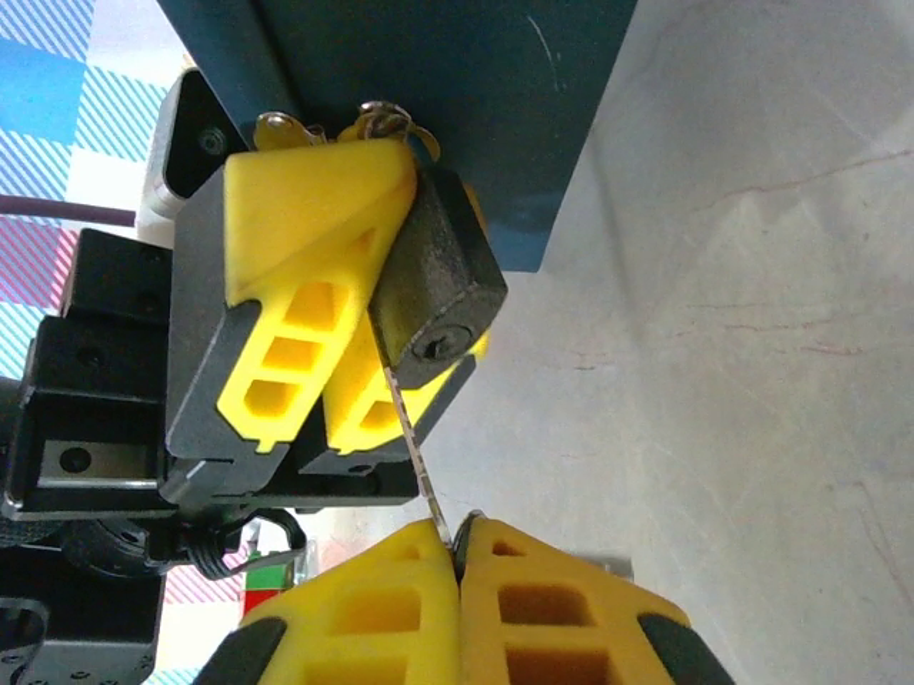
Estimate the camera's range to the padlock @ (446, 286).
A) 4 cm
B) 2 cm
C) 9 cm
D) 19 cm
C) 9 cm
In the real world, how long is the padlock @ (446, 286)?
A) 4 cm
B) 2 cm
A) 4 cm
